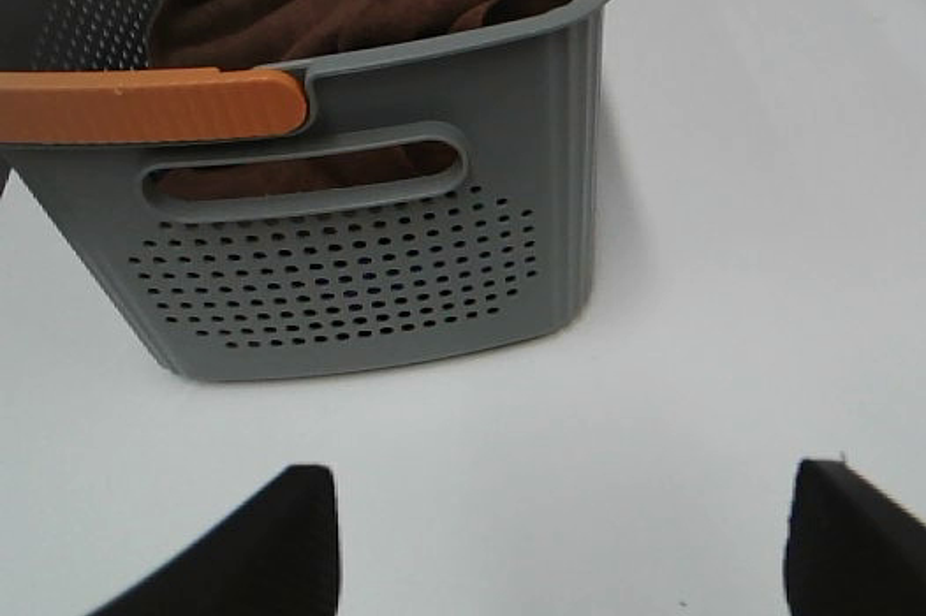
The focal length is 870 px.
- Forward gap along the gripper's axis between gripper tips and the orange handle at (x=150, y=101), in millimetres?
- 194 millimetres
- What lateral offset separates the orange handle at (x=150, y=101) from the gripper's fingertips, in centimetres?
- Left 13.3 centimetres
